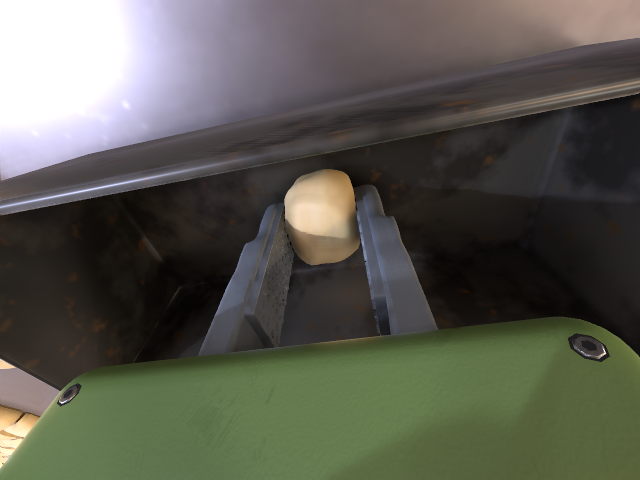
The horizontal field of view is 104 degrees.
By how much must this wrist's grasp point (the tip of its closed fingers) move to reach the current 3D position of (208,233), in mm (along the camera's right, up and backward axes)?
(-69, -18, -7)

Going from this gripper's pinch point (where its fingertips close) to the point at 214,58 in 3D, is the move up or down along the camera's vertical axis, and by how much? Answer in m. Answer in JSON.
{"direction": "up", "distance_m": 0.051}

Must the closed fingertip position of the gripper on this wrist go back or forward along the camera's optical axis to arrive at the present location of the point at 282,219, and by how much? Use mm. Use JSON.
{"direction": "back", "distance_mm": 24}

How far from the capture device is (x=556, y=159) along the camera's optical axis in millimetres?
117

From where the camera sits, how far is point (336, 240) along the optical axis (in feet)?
0.37

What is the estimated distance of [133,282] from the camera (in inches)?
5.68

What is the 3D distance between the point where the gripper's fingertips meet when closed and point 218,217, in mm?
61

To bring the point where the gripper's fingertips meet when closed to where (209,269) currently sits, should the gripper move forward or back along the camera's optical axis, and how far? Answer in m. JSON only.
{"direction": "forward", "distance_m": 0.025}

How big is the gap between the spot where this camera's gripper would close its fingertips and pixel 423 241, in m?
0.06

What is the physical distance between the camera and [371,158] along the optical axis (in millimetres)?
122

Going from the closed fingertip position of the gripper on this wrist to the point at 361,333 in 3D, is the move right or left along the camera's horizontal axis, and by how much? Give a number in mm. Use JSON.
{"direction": "right", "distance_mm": 19}

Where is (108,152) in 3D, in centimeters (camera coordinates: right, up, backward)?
(-9.0, 3.7, -10.7)

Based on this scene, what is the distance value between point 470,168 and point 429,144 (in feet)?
0.08

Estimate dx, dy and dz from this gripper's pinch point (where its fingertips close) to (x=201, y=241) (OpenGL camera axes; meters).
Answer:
(-0.075, -0.023, -0.011)

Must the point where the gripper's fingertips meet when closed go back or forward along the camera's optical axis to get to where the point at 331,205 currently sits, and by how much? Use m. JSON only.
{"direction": "back", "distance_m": 0.039}

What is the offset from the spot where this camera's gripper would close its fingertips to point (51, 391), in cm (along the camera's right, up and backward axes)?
(-32.5, -20.4, -15.9)

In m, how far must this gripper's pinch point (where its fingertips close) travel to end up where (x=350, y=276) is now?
0.05

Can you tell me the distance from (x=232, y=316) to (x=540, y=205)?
6.17 inches

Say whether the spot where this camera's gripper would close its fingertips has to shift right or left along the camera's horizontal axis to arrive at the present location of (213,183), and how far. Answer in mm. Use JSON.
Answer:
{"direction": "left", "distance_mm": 58}

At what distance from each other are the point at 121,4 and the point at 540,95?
0.14m
